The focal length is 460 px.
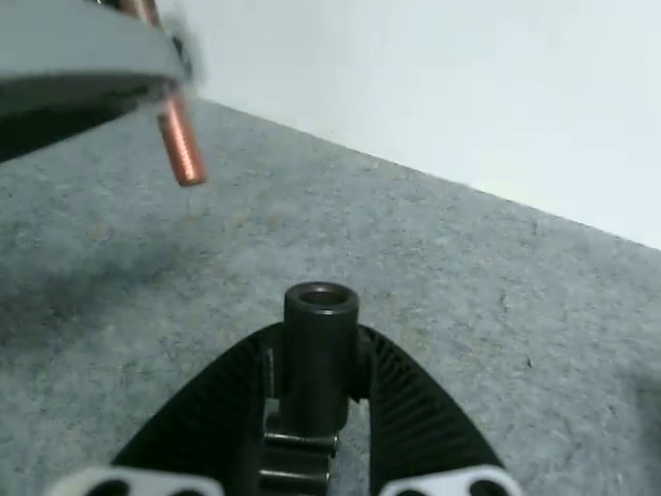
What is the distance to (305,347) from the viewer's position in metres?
0.11

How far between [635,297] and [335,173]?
28.2cm

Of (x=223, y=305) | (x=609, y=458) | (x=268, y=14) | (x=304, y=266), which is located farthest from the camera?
(x=268, y=14)

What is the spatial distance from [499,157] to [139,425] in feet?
1.22

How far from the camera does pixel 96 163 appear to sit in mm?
446

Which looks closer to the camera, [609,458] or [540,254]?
[609,458]

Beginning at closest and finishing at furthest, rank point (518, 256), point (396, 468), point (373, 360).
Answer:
point (396, 468)
point (373, 360)
point (518, 256)

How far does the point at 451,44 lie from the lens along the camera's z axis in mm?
425

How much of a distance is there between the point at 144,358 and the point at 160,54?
18.9 centimetres

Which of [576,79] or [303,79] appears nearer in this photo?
[576,79]

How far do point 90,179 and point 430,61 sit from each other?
0.33 meters

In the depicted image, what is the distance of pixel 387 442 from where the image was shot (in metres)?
0.09

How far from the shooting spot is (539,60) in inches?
15.38

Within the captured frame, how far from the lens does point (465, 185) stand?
0.47 m

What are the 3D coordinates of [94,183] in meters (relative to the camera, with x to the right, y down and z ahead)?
(-0.219, -0.058, 0.414)

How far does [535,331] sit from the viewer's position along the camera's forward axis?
0.30 m

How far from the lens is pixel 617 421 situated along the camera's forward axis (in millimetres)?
246

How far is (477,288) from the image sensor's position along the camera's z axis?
333 millimetres

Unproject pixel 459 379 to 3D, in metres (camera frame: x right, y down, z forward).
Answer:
(0.065, 0.073, 0.259)

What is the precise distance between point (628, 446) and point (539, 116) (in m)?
0.28

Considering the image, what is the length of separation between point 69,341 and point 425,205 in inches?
11.81

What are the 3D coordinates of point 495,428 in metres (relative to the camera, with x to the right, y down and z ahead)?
(0.076, 0.090, 0.234)

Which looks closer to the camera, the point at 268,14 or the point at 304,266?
the point at 304,266
